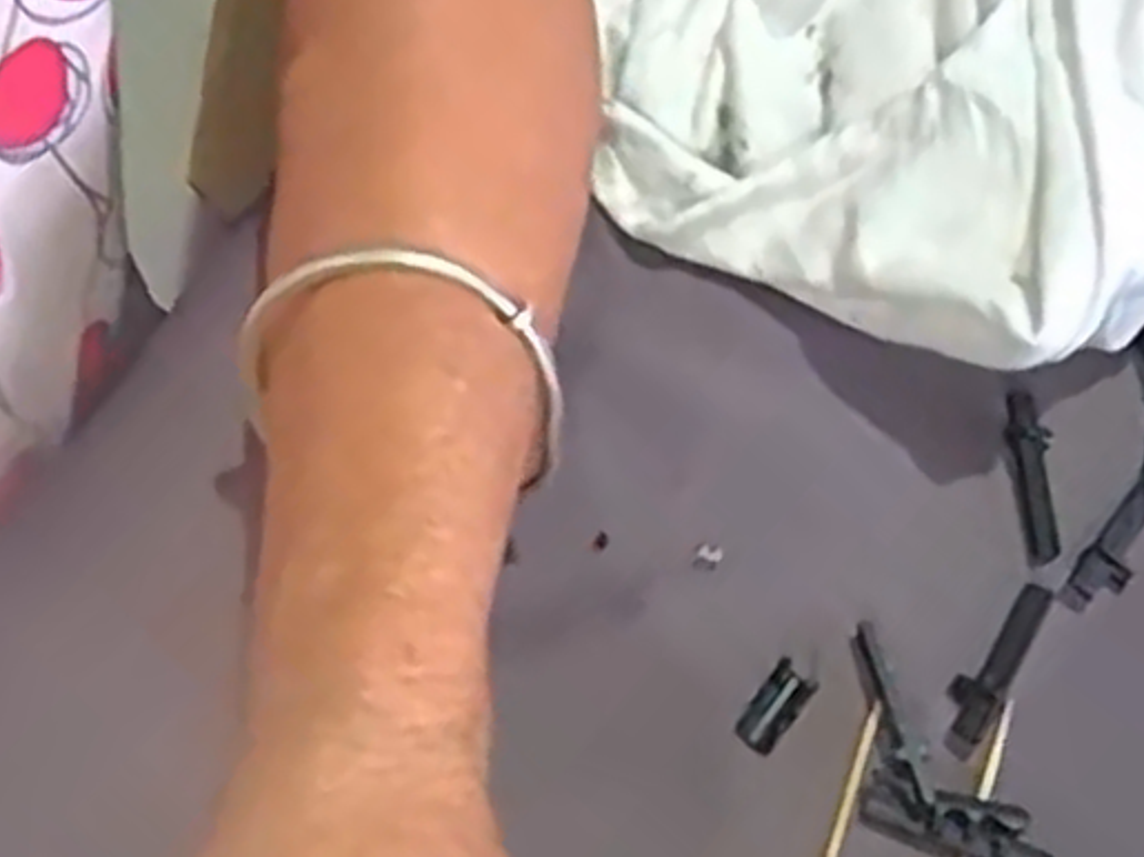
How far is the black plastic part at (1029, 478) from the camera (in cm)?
30.2
